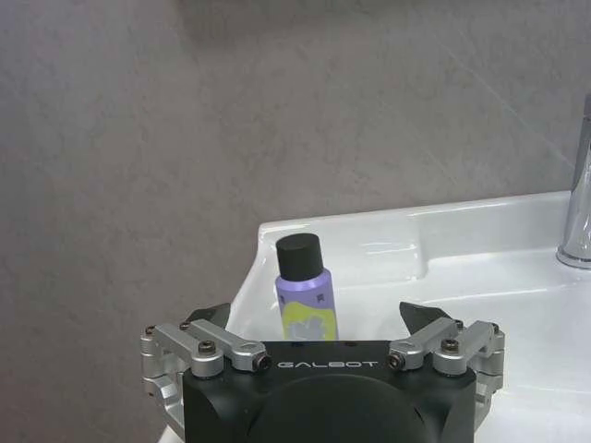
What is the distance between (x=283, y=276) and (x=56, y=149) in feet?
1.440

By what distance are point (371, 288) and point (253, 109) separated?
0.272 metres

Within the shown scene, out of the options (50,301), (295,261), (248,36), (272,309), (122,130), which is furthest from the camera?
(50,301)

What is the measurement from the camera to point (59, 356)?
25.32 inches

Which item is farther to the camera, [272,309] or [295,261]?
[272,309]

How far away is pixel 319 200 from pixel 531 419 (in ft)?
1.113

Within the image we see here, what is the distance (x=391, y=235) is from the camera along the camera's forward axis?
0.473 m

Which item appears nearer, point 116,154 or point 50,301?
point 116,154

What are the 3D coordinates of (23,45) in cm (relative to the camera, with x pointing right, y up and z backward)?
(-36.1, 24.0, -47.6)

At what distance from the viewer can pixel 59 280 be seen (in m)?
0.590

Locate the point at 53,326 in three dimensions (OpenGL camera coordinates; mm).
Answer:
(-421, -171, -622)

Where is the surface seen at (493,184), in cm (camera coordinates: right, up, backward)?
(25.7, 5.6, -47.4)

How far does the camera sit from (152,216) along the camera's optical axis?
53.6cm

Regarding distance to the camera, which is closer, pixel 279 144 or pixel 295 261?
pixel 295 261

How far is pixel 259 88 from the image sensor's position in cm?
46.3

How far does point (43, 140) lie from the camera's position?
516mm

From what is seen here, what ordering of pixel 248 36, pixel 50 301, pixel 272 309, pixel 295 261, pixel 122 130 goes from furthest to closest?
pixel 50 301 → pixel 122 130 → pixel 248 36 → pixel 272 309 → pixel 295 261

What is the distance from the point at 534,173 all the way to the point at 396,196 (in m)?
0.175

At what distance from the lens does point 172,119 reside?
48.7 cm

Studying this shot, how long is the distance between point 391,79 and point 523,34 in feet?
0.506

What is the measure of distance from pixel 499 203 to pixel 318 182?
0.233 metres

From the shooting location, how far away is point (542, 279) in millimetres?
410

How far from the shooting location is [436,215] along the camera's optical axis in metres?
0.468
